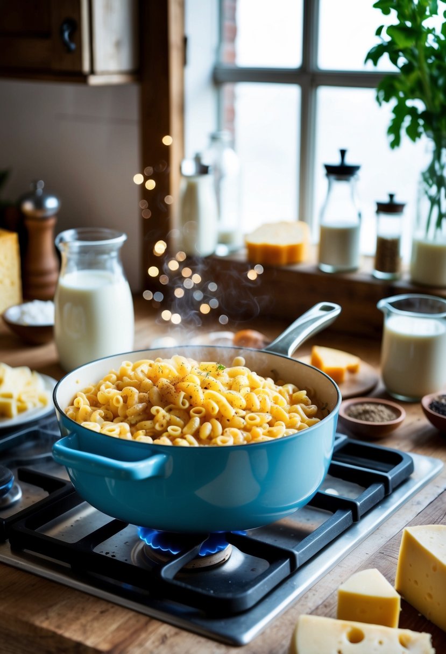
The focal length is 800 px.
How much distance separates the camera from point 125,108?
206 cm

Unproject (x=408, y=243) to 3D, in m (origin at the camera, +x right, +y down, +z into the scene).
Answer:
(0.47, -0.21, 2.01)

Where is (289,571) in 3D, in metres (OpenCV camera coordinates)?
(0.08, 0.28, 0.93)

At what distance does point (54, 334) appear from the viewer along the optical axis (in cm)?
170

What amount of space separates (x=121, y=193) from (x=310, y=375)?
3.90 feet

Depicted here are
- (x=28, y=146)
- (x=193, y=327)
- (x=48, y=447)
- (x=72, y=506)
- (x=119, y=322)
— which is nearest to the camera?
(x=72, y=506)

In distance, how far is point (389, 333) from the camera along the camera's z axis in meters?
1.51

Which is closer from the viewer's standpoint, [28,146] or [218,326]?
[218,326]

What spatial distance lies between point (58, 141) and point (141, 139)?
1.02 feet

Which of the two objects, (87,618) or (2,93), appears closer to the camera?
(87,618)

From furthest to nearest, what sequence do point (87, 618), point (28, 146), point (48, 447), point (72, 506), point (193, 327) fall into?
point (28, 146), point (193, 327), point (48, 447), point (72, 506), point (87, 618)

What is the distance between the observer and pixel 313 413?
1032 mm

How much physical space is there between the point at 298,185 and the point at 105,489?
135 centimetres

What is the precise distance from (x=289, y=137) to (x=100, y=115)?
502 millimetres

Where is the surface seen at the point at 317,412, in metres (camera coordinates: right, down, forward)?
(0.12, 0.11, 1.05)

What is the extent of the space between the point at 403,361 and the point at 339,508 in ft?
1.61

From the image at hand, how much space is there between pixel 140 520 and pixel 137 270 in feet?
4.27

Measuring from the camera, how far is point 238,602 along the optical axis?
853 millimetres

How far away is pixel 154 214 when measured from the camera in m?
2.08

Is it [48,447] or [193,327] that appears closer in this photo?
[48,447]

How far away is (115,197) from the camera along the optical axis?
215 cm

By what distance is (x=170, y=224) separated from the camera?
2066mm

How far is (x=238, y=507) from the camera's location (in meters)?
0.88
